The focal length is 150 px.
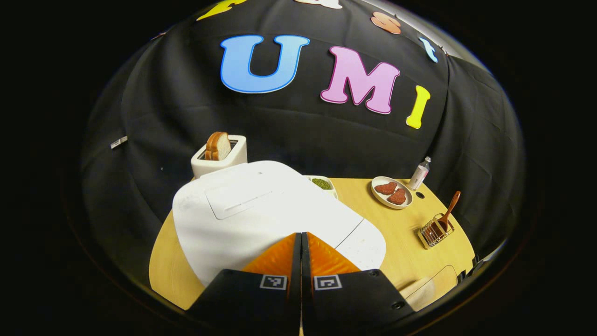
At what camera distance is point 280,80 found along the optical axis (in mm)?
419

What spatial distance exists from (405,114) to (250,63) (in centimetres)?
68.2

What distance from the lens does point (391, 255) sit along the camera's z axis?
29.2cm

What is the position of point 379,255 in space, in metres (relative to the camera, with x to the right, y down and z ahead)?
(0.097, 0.116, 0.135)

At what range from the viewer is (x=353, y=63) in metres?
0.390

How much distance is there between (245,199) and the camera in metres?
0.201

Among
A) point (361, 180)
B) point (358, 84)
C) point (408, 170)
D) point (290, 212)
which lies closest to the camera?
point (290, 212)

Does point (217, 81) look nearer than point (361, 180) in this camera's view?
Yes

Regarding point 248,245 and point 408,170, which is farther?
point 408,170

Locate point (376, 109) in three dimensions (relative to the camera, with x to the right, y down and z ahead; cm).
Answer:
(30.9, -28.2, 49.4)

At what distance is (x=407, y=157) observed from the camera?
68.1 centimetres

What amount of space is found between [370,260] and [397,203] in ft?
1.514

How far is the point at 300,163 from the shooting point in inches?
24.39

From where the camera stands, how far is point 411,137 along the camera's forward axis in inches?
23.55

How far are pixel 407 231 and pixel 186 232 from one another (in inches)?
22.62

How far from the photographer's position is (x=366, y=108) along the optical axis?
497 millimetres

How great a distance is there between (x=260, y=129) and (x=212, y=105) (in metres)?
0.210

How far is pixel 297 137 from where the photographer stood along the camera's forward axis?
21.66 inches

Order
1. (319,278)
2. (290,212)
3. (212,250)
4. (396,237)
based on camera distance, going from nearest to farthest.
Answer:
1. (319,278)
2. (212,250)
3. (290,212)
4. (396,237)

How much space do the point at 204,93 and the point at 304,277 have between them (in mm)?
600

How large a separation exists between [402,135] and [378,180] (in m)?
0.284

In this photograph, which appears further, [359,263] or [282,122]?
[282,122]

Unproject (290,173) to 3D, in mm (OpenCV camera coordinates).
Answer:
(-16, 4, 268)
